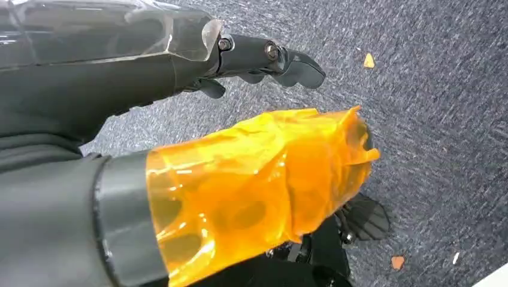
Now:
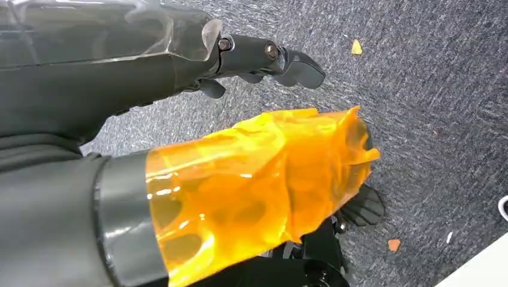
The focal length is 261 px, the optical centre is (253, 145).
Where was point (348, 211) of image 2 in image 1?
[353, 225]
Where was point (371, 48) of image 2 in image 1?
[383, 62]
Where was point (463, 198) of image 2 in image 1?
[471, 218]
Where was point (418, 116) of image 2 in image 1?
[428, 132]
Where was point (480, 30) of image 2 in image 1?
[494, 51]
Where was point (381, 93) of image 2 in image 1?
[391, 107]
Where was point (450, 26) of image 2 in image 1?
[464, 45]
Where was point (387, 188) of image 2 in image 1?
[393, 203]
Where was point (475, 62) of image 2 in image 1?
[489, 82]
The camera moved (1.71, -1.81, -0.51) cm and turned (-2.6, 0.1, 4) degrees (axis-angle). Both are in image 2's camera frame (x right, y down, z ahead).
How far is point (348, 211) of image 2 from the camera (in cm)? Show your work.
In image 1: (353, 225)
Lens distortion: small
Corrected for the turn = (353, 225) rotated by (2.6, -0.1, -4) degrees = (356, 205)
Disparity in x = 356 - 348 = 8 px, too small to triangulate
Depth by eye ~ 71.6 cm
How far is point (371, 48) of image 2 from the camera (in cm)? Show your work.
In image 1: (383, 62)
Lens distortion: small
Corrected for the turn = (383, 62) rotated by (2.6, -0.1, -4) degrees = (378, 40)
Disparity in y = 40 - 48 = -8 px, too small to triangulate
Depth by eye ~ 66.0 cm
